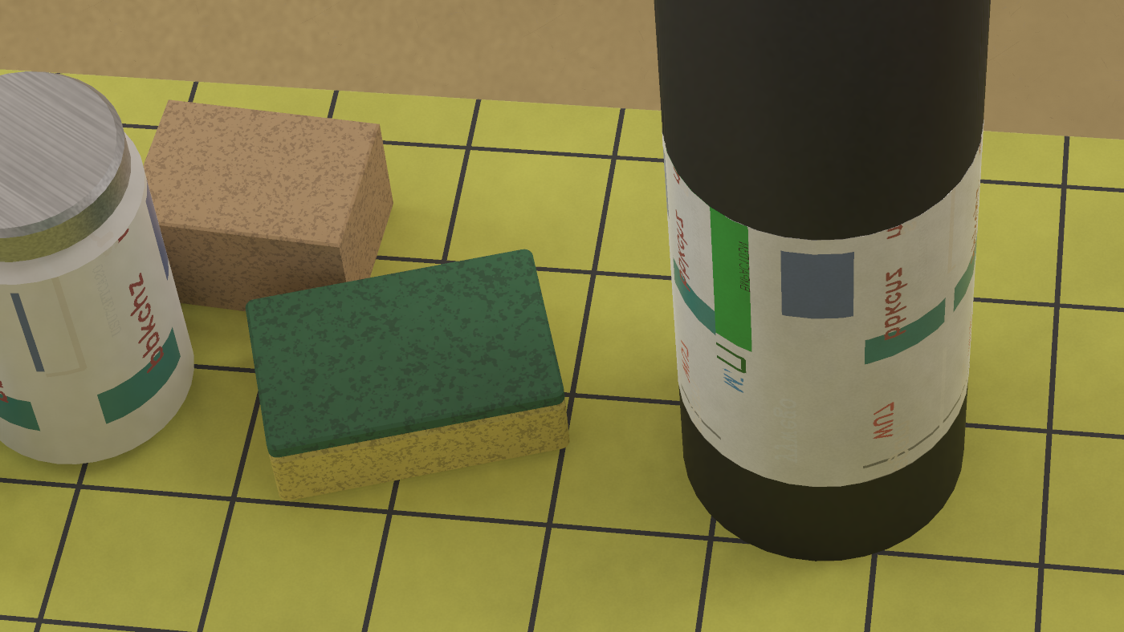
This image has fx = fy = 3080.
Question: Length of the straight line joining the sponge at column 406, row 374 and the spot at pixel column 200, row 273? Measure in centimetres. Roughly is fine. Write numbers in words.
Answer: nine centimetres

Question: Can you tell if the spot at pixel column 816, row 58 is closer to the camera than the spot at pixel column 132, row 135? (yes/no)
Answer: yes

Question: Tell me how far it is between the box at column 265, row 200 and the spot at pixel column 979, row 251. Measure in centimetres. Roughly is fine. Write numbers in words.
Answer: twenty-three centimetres

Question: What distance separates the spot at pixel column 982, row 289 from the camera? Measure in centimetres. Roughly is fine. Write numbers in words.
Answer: one hundred centimetres

